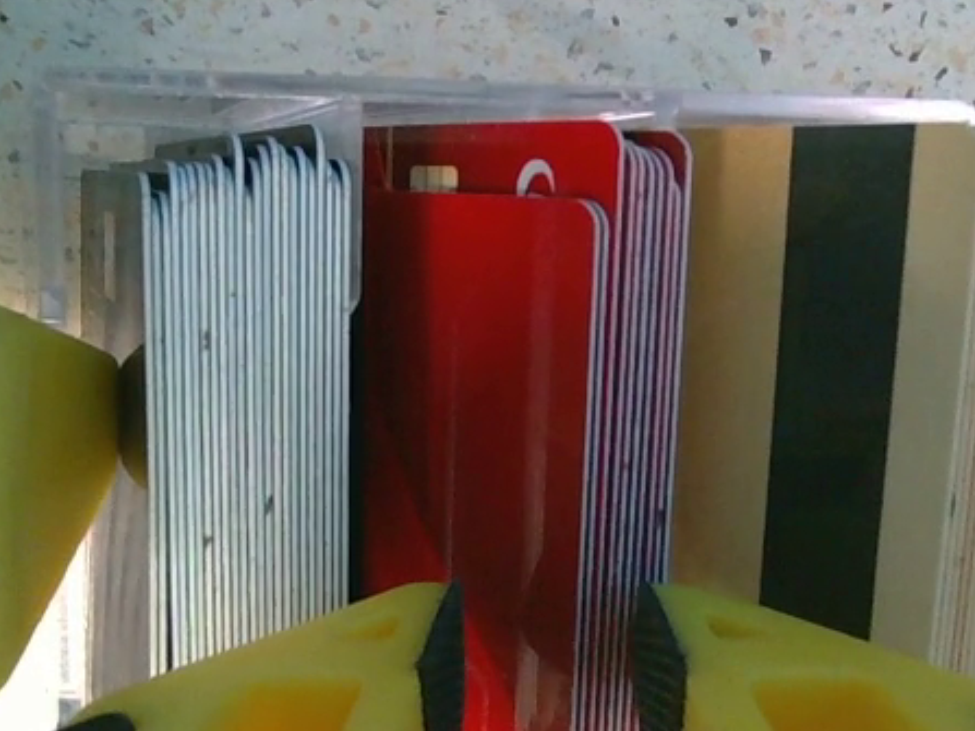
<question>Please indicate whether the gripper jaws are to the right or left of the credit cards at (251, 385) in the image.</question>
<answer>Right</answer>
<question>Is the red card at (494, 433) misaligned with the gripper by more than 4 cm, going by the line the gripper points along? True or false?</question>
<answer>False</answer>
